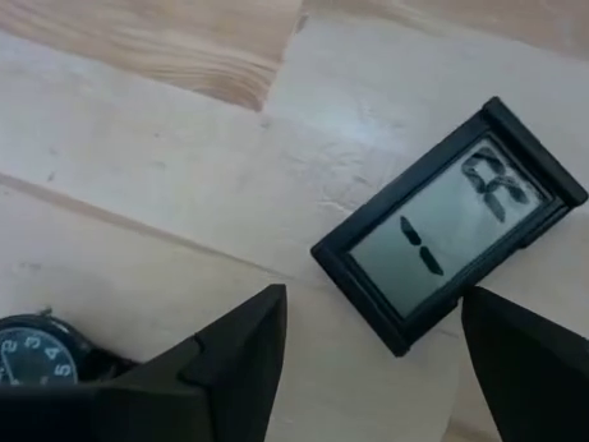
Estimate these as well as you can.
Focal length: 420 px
From the wrist cam's point of view, where is the black watch relative to the gripper's aim, horizontally and vertically? Round it.
Answer: left 9 cm, down 1 cm
depth of the black watch
Round it.
Answer: 11 cm
